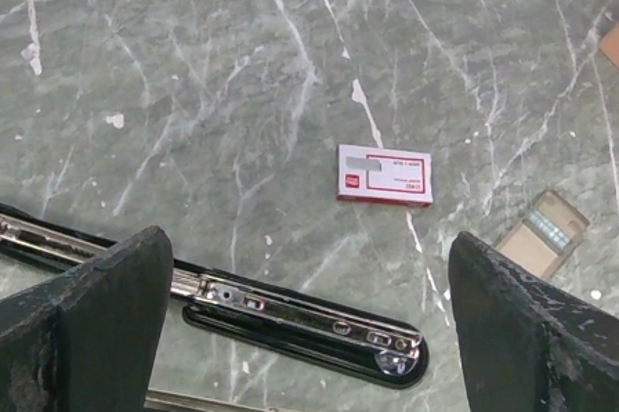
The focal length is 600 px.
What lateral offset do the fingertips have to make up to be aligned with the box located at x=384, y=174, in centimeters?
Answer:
4.1cm right.
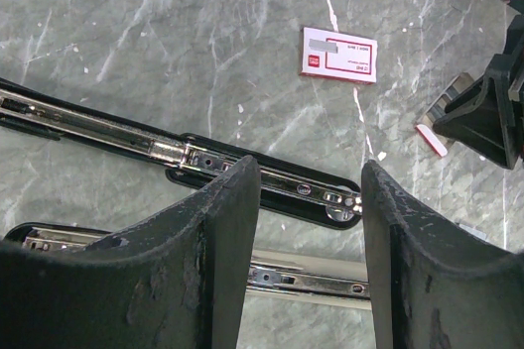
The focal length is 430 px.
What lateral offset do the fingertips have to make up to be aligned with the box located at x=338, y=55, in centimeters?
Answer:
1.4cm right.
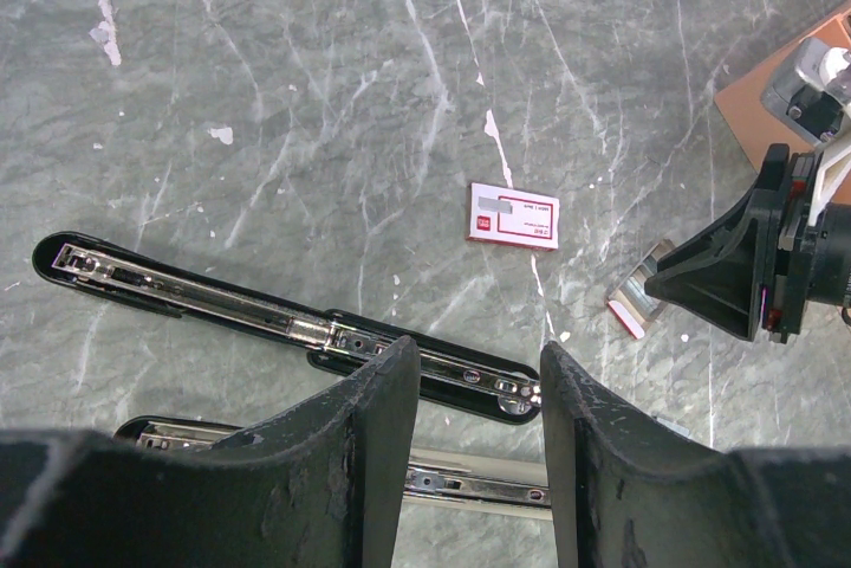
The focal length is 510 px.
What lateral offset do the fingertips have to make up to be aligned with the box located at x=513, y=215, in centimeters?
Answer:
1.4cm right.
